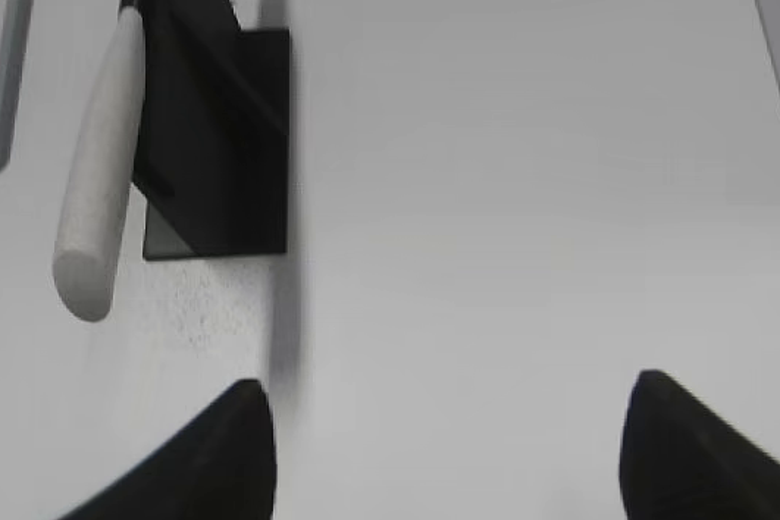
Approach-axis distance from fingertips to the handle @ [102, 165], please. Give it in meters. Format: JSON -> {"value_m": 0.158}
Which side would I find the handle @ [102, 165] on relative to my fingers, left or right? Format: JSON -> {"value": "left"}
